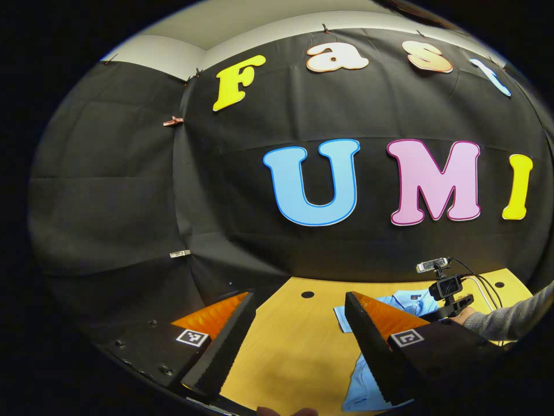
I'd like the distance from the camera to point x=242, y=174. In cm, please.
Roughly 71.9 cm.
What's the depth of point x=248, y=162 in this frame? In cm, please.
Somewhere near 70.0 cm.
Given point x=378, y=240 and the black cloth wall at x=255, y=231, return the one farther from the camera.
The farther one is the black cloth wall at x=255, y=231.
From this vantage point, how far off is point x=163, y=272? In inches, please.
Depth: 26.5 in.
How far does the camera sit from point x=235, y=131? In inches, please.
27.7 in from the camera.
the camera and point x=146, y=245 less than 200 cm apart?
yep
